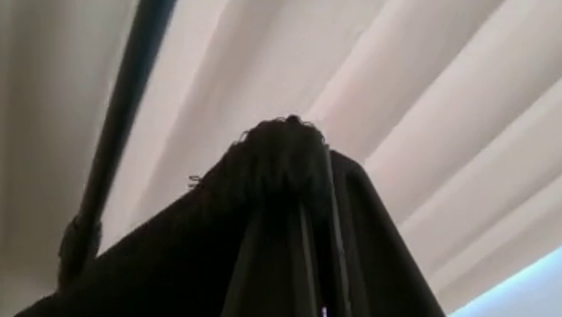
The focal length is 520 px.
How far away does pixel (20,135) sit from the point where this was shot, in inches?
around 26.1 inches

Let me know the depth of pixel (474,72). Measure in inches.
around 26.3 inches

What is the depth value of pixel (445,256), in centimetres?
around 105.0 centimetres

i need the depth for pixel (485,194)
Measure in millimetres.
around 889 millimetres

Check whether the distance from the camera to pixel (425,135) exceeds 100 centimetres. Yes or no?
no

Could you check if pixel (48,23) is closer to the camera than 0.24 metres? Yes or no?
no

